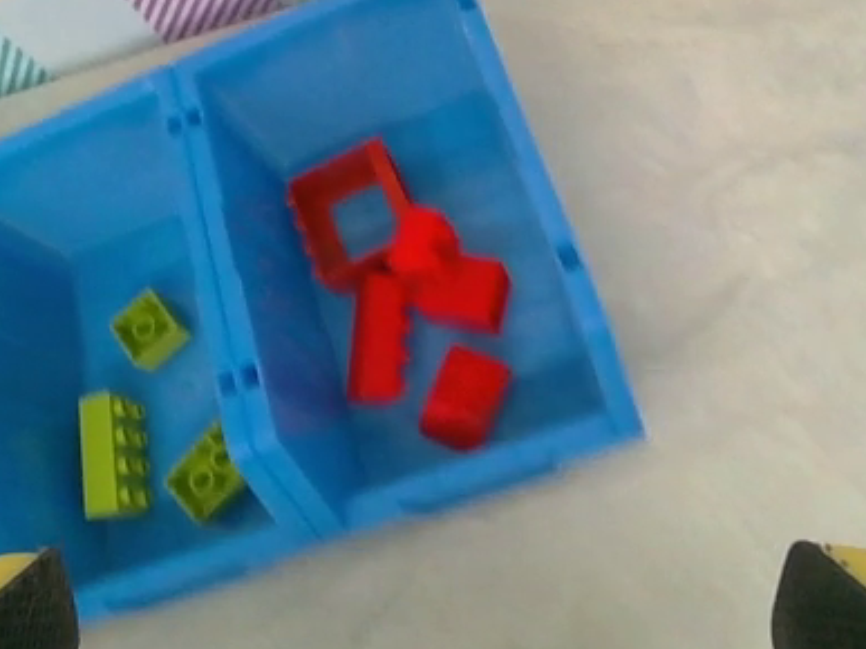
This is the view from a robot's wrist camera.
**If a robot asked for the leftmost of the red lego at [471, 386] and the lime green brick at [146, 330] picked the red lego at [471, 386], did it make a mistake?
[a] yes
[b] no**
[a] yes

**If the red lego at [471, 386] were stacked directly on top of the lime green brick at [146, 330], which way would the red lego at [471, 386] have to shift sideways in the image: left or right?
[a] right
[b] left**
[b] left

